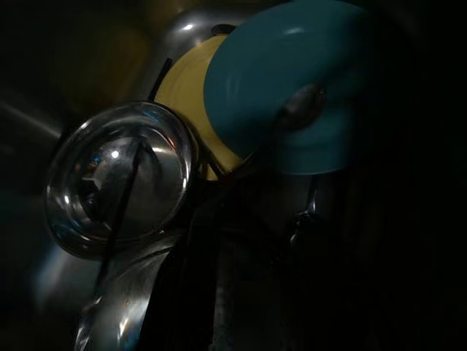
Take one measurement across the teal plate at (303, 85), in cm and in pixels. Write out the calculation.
True span ≈ 16.5 cm
Edge pixels: (209, 65), (355, 96)
Span in the image = sqrt((355 - 209)^2 + (96 - 65)^2) = 149 px
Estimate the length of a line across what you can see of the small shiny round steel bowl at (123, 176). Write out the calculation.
True span ≈ 16.0 cm
Edge pixels: (45, 203), (195, 152)
Span in the image = sqrt((195 - 45)^2 + (203 - 152)^2) = 158 px
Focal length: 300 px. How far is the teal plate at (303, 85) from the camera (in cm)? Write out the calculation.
Depth = focal length * true span / span in the image = 300 * 16.5 / 149 = 33.2 cm
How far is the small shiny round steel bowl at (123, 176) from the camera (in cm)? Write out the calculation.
Depth = focal length * true span / span in the image = 300 * 16.0 / 158 = 30.4 cm
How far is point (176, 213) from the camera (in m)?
0.278
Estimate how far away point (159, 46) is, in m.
0.408
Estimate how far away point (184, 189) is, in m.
0.285
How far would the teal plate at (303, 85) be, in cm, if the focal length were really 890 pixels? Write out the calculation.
Depth = focal length * true span / span in the image = 890 * 16.5 / 149 = 98.6 cm
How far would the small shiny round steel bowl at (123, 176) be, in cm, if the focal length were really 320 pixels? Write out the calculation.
Depth = focal length * true span / span in the image = 320 * 16.0 / 158 = 32.4 cm
